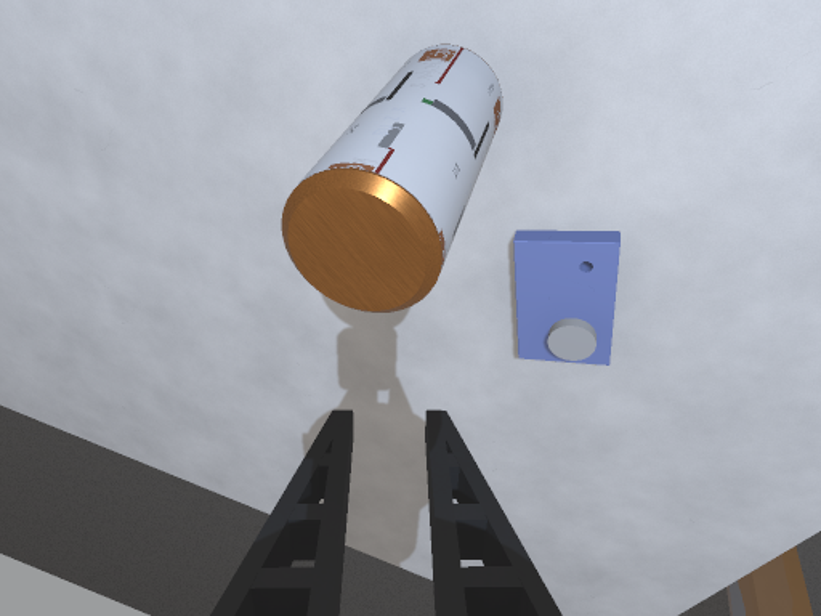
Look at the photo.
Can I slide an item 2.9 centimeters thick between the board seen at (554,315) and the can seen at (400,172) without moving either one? Yes
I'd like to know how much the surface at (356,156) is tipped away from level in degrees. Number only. 90
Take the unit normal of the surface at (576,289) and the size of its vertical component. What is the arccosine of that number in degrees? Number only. 0
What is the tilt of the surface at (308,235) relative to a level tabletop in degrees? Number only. 0
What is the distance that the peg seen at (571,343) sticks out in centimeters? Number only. 0.7
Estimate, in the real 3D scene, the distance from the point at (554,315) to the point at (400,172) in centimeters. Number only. 18.4
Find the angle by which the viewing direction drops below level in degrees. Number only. 48
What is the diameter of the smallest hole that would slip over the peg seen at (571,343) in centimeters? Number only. 2.7
